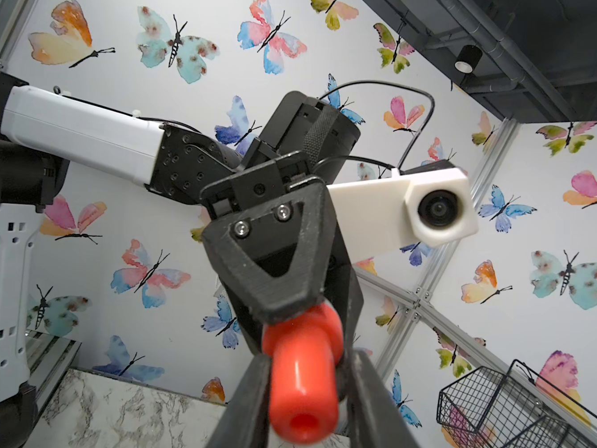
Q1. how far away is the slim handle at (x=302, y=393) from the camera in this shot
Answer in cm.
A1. ~7.1 cm

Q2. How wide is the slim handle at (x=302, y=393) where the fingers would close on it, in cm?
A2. ~1.7 cm

